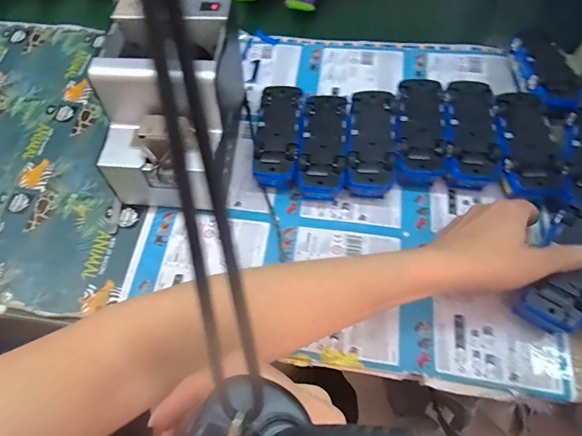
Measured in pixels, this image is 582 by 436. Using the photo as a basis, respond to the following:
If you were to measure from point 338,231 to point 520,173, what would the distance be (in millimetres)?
194

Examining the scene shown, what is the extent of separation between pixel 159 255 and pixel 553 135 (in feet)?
1.461

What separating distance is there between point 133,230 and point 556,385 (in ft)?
1.452

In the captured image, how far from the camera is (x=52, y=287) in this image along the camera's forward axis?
1.378 feet

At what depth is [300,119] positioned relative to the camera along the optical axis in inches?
19.01

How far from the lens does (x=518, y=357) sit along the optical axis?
15.52 inches

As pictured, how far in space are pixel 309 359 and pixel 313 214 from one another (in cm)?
15.8

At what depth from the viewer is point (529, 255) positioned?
1.175 feet

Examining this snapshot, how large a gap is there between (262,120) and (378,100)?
0.450 feet

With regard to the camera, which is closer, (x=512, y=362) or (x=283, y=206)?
(x=512, y=362)

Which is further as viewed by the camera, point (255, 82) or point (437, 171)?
point (255, 82)

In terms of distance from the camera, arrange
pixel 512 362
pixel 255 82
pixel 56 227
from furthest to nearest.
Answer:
1. pixel 255 82
2. pixel 56 227
3. pixel 512 362

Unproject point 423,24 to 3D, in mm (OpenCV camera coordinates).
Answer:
(288, -429, 954)

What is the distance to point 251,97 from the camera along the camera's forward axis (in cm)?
55.7

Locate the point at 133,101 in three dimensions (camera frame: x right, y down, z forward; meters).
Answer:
(-0.164, -0.122, 0.412)

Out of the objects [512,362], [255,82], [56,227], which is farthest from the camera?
[255,82]

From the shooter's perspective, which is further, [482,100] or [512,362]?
[482,100]

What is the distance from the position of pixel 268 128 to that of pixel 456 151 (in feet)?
0.674

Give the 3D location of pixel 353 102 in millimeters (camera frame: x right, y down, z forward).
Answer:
(70, -134, 489)

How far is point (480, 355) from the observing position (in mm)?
395

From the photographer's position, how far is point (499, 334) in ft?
1.328

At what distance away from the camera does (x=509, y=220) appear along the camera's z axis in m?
0.362

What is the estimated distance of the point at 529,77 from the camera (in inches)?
20.43
